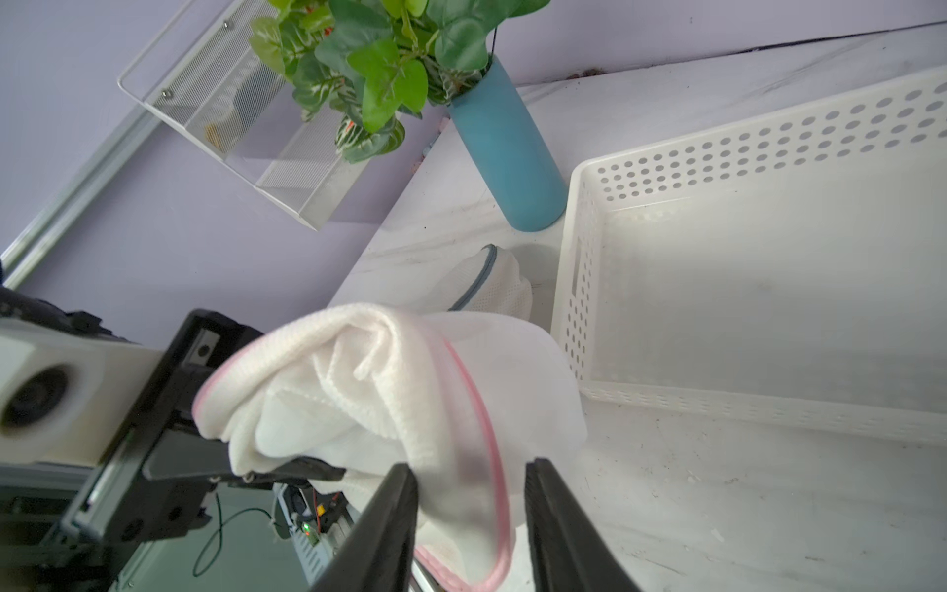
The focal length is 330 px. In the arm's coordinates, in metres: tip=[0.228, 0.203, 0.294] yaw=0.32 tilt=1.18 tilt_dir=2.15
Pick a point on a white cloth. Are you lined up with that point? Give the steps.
White cloth: pixel (370, 387)
Spot straight below the gripper: (470, 478)
Gap right in the image ≈ -0.021 m
Gap up in the image ≈ 0.022 m
Image right, in the arm's axes = (cos(yaw), sin(yaw)) = (cos(0.32), sin(0.32)) = (0.949, 0.315)
Image up, in the arm's axes = (-sin(yaw), cos(yaw)) = (-0.315, 0.949)
Move = gap right * image right + gap up * image up = -0.021 * (0.949, 0.315) + 0.022 * (-0.315, 0.949) = (-0.027, 0.014) m
New position = tip + move = (0.228, 0.203) + (-0.027, 0.014) = (0.201, 0.217) m
Distance to move = sqrt((-0.027)^2 + 0.014^2) = 0.030 m
Lined up (within 0.02 m)? 0.030 >= 0.02, so no
